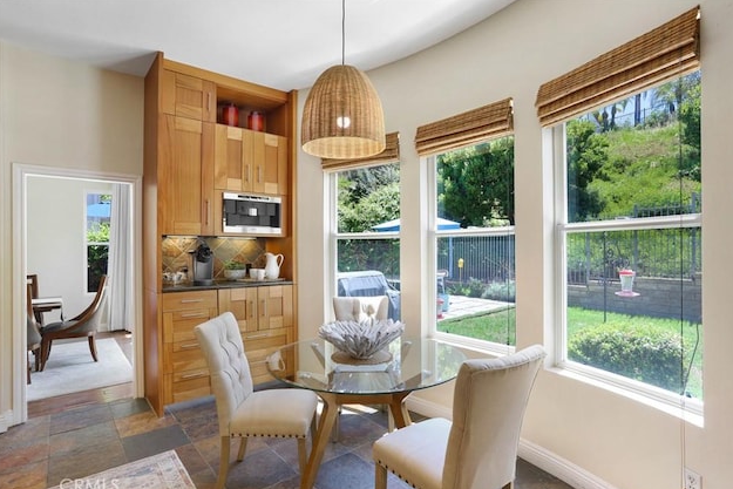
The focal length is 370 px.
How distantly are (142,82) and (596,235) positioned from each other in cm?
394

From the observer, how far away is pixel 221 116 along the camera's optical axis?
3.79 m

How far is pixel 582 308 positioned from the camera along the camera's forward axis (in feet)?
7.13

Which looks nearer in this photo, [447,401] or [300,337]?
[447,401]

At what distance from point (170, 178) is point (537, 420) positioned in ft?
10.7

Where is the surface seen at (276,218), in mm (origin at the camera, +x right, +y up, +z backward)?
(-924, 263, -3790)

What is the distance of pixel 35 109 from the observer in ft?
9.74

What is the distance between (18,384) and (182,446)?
1.49 metres

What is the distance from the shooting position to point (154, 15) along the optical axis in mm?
2515

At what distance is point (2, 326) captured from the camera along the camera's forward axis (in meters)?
2.81

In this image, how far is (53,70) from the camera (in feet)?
10.0

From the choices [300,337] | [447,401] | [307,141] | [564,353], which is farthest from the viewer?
[300,337]

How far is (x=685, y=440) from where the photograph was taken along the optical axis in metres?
1.60

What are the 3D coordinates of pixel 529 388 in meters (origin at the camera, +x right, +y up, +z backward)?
(0.65, -0.58, -1.47)

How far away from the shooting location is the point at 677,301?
175cm

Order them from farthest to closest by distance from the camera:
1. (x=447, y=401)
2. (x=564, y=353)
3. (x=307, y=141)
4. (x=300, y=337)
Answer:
1. (x=300, y=337)
2. (x=447, y=401)
3. (x=564, y=353)
4. (x=307, y=141)

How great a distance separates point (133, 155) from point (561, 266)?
363cm

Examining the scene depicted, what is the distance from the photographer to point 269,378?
363cm

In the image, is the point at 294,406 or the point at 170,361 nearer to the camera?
the point at 294,406

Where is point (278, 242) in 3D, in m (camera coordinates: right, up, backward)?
(-0.95, 0.02, -4.01)

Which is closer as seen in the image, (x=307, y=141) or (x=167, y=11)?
(x=307, y=141)

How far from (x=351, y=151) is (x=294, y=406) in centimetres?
148

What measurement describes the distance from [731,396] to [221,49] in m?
3.71
